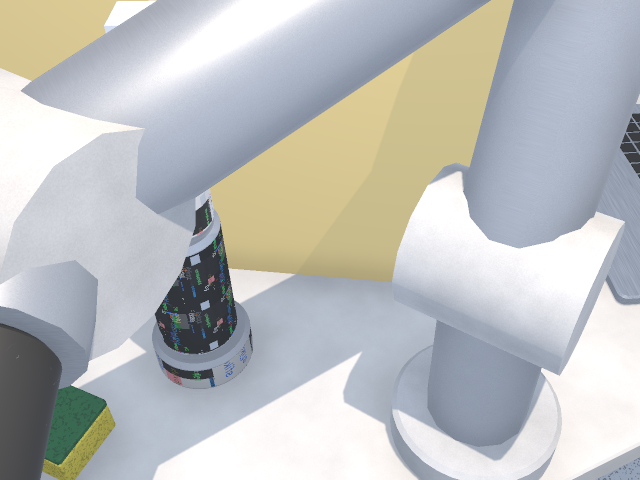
Along the viewing direction, how far away is pixel <151, 122> (cm)?
Answer: 26.4 centimetres
Determine the distance from pixel <415, 416> to pixel <549, 400>. I need it in cm.
Answer: 10.6 centimetres
What's the distance to pixel <177, 349> from the camera position (cm)?
Answer: 58.0 centimetres
From pixel <495, 375>, how far is pixel <404, 190> (cm)?
Answer: 20.2 centimetres
